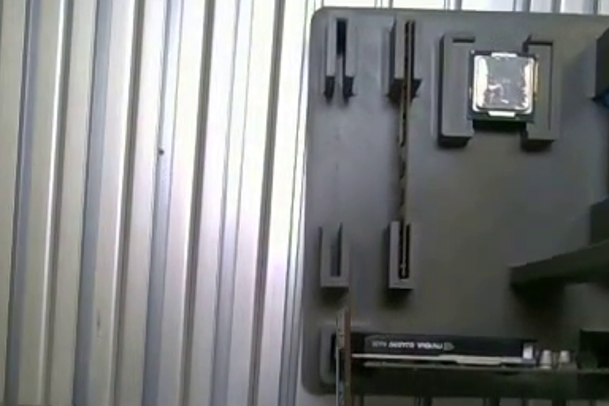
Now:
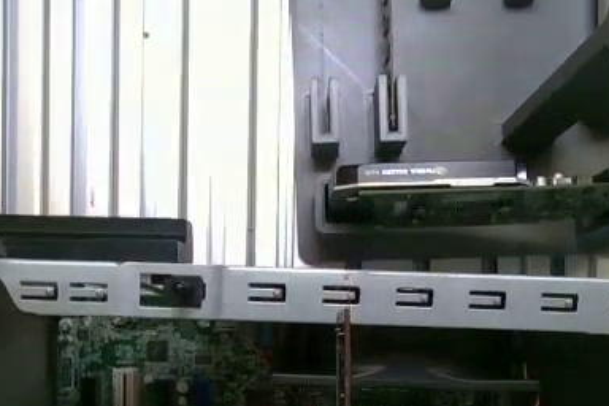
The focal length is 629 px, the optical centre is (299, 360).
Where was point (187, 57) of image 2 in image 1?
[201, 182]
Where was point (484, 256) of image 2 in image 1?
[486, 396]
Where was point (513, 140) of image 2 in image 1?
[521, 287]
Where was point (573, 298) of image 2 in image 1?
out of view
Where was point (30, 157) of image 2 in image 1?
[39, 274]
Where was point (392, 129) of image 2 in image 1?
[402, 276]
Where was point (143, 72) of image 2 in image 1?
[155, 194]
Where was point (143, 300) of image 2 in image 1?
out of view
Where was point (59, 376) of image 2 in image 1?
out of view
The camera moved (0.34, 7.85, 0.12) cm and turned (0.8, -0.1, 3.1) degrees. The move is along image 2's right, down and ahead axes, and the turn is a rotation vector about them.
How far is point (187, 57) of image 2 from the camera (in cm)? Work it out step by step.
Same point in image 1: (201, 182)
Lens distortion: small
Corrected for the turn = (201, 182) rotated by (-0.8, 0.1, -3.1) degrees = (193, 197)
Disparity in y = 197 - 57 = 140 px
Pixels from centre = 197 - 360 = -163 px
Depth = (focal length * move down - pixels from centre * move ahead) / disparity = (629 * 7.85 - (-163) * 0.12) / 140 = (4937.65 - (-19.56)) / 140 = 4957.21 / 140 = 35.4 cm
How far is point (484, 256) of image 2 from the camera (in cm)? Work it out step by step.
Same point in image 1: (486, 396)
Lens distortion: small
Corrected for the turn = (486, 396) rotated by (-0.8, 0.1, -3.1) degrees = (489, 395)
Disparity in y = 395 - 256 = 139 px
Pixels from centre = 395 - 360 = 35 px
Depth = (focal length * move down - pixels from centre * move ahead) / disparity = (629 * 7.85 - 35 * 0.12) / 139 = (4937.65 - 4.2) / 139 = 4933.45 / 139 = 35.5 cm
